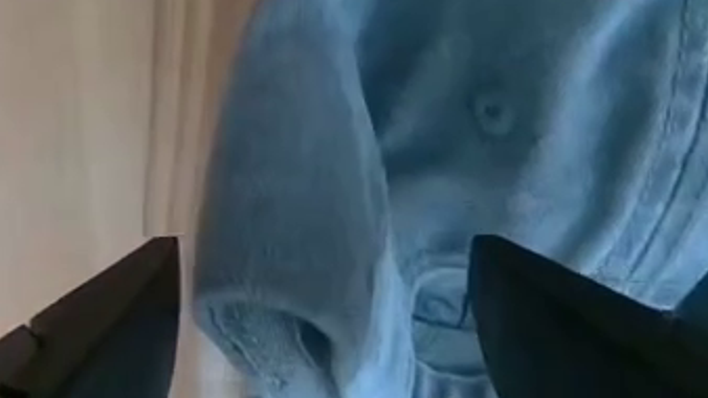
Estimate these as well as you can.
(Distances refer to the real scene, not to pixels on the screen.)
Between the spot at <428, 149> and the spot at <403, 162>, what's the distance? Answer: 0.2 inches.
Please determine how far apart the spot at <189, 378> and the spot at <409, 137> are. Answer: 3.6 inches.
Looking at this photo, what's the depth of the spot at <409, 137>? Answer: 5.3 inches.
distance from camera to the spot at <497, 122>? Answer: 5.2 inches.
